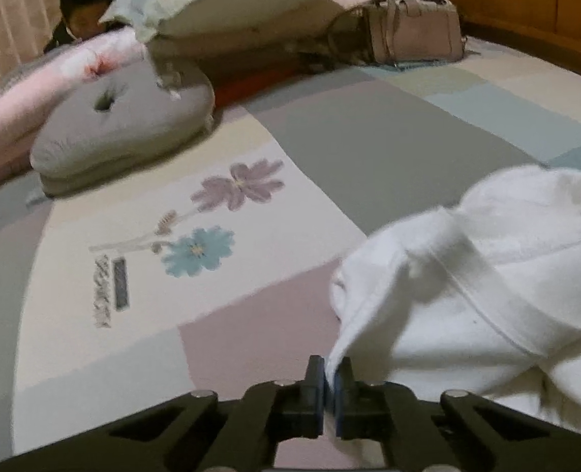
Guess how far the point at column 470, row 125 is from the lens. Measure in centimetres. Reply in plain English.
The z-distance from the camera to the point at column 470, row 125 is 44.6 cm.
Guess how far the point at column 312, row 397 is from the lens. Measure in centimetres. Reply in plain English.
The z-distance from the camera to the point at column 312, row 397 is 9.8 cm.
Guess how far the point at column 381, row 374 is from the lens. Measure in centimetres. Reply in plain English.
The z-distance from the camera to the point at column 381, row 374 is 14.4 cm.
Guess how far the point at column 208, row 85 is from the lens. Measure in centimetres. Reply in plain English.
The z-distance from the camera to the point at column 208, row 85 is 59.6 cm.
